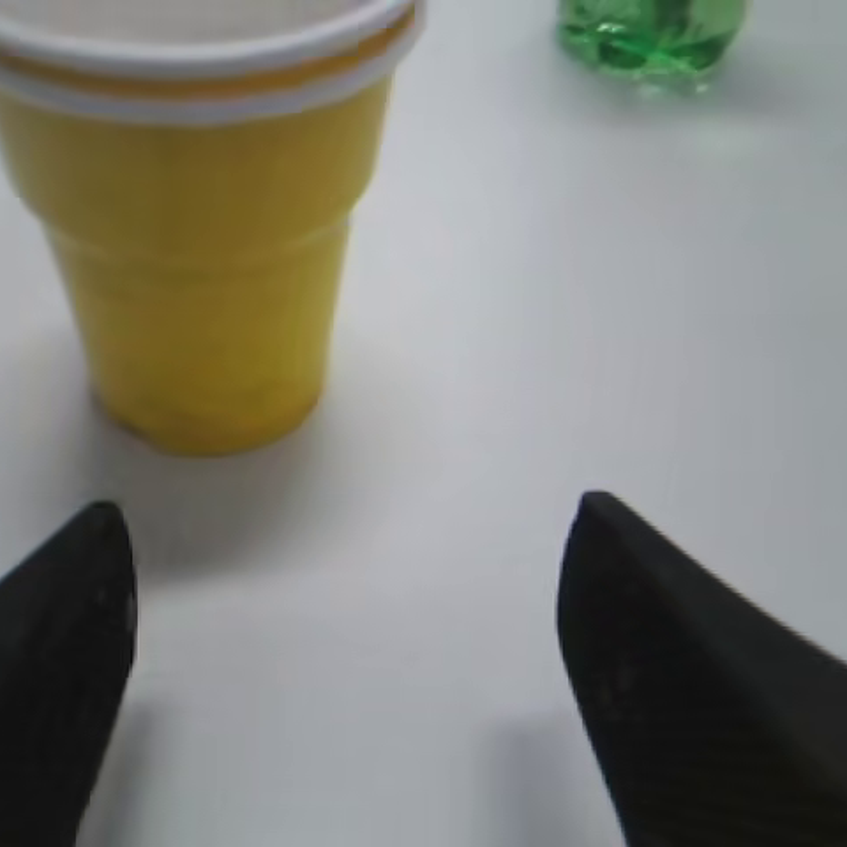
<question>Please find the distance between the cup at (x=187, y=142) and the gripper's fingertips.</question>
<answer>About 6.1 cm.</answer>
